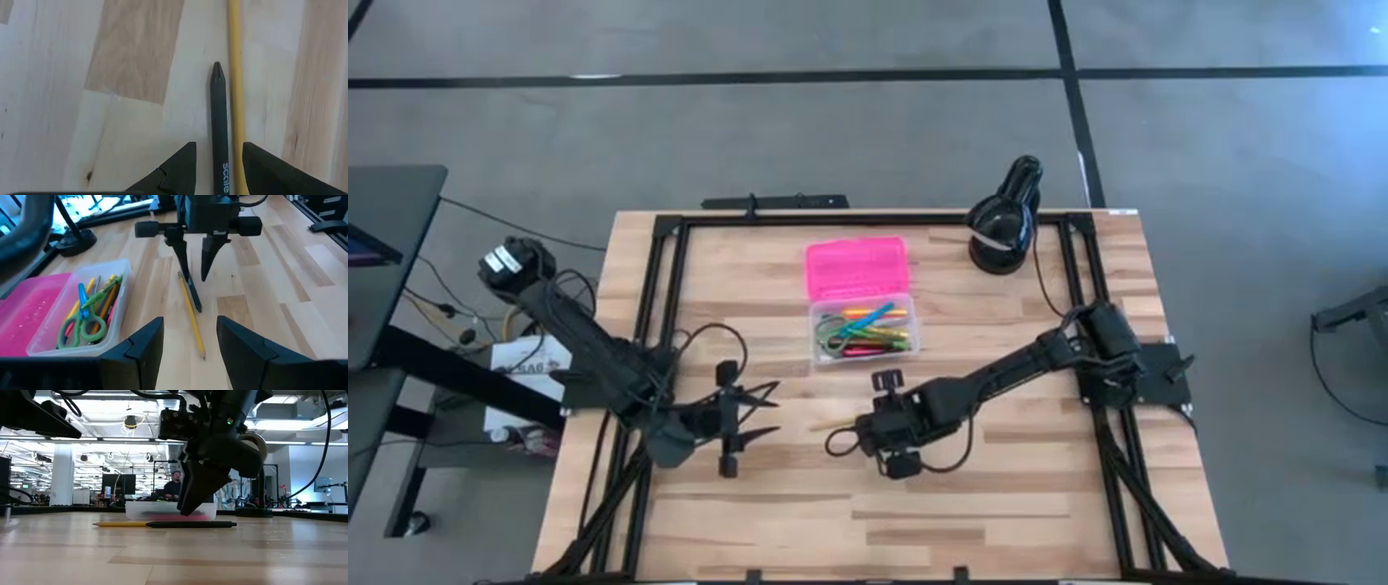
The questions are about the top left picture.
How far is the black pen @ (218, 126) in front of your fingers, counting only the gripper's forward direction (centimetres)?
1.8 centimetres

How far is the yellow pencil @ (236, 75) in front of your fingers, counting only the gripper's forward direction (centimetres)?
3.6 centimetres

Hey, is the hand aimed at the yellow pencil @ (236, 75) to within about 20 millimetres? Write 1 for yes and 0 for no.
0

